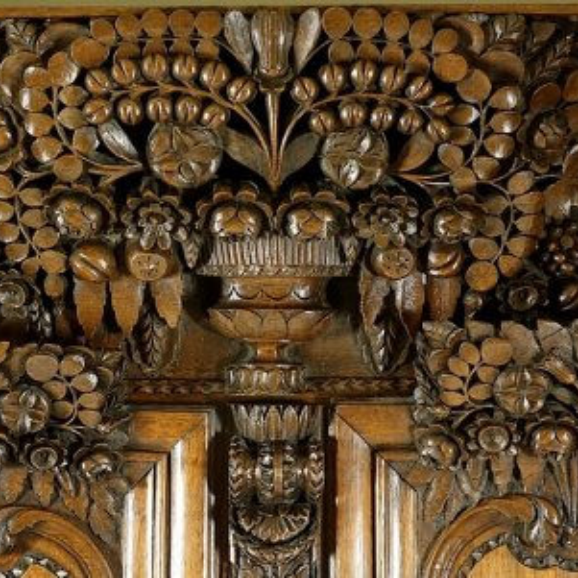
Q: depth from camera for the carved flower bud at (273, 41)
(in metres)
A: 2.384
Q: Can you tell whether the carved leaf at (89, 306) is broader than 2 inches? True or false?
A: false
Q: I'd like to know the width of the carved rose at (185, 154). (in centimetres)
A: 6.9
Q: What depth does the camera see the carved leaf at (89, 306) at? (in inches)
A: 98.4
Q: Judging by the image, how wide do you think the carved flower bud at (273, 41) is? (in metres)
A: 0.035
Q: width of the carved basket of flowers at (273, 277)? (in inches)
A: 5.4
